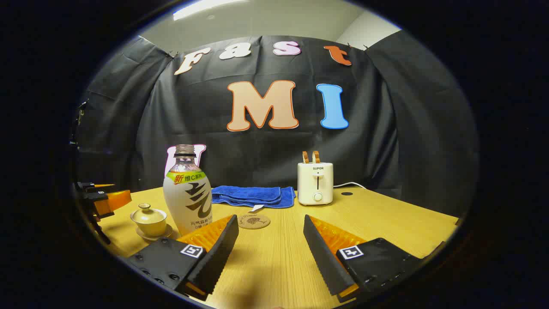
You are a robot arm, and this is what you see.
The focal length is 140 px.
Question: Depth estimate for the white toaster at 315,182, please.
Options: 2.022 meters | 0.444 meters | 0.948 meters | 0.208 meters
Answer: 0.444 meters

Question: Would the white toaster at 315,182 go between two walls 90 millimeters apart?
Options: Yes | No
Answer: No

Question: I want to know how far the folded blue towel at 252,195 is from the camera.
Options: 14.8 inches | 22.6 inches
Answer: 22.6 inches

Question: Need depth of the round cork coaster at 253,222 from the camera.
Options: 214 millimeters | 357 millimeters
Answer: 357 millimeters

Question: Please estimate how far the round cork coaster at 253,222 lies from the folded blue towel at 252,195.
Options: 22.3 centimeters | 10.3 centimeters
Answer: 22.3 centimeters

